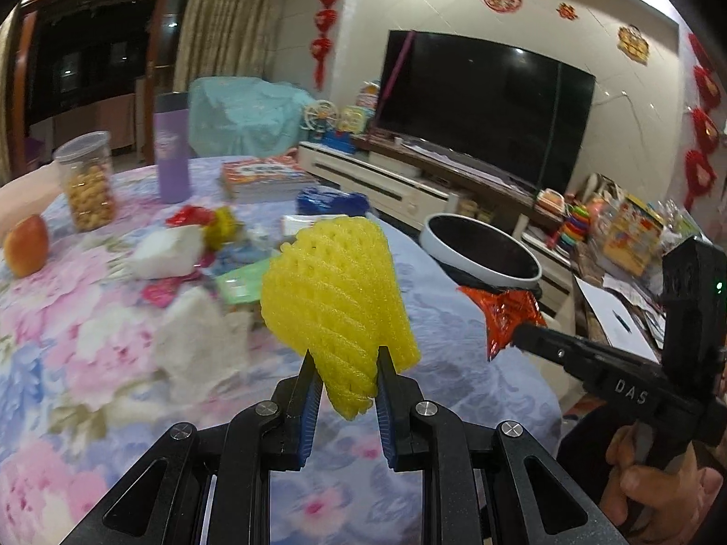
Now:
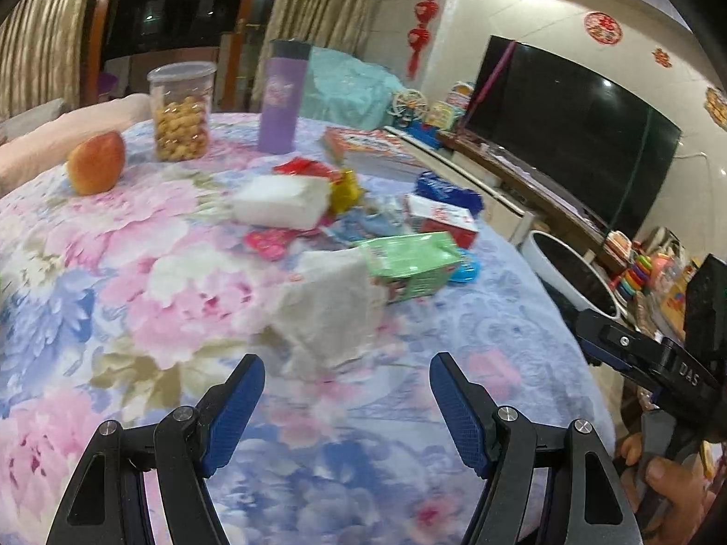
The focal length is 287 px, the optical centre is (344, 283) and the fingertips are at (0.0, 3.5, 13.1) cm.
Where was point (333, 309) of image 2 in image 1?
[190, 341]
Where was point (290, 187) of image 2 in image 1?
[167, 241]
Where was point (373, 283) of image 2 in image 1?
[232, 311]
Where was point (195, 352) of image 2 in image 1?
[114, 394]
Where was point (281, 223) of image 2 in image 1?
[165, 274]
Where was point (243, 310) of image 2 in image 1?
[145, 354]
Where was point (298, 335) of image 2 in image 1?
[173, 367]
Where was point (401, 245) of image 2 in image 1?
[258, 270]
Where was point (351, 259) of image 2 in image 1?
[190, 298]
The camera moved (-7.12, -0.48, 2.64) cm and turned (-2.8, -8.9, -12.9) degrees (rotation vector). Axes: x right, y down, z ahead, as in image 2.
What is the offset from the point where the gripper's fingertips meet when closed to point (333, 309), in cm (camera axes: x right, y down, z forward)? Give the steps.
Same point in image 1: (190, 341)
Lens distortion: too large to triangulate
Depth ≈ 15.0 cm
Right of the camera = (x − centre x) × depth ÷ focal length = (333 − 344) × 15.0 ÷ 287 = -0.6 cm
Down from the camera = (y − centre y) × depth ÷ focal length = (309 − 283) × 15.0 ÷ 287 = 1.4 cm
Offset = (right, down, depth) − fingertips = (-0.6, 1.4, 15.0) − (0.0, 3.5, 13.1) = (-0.6, -2.1, 1.9) cm
Between the fingers? no
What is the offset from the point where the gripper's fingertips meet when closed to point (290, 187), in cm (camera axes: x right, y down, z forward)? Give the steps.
Same point in image 1: (167, 241)
Lens distortion: too large to triangulate
Depth ≈ 23.1 cm
Right of the camera ≈ -4.6 cm
Down from the camera ≈ -8.1 cm
Offset = (right, down, depth) − fingertips = (-4.6, -8.1, 23.1) − (0.0, 3.5, 13.1) = (-4.6, -11.6, 10.0) cm
Between the fingers? no
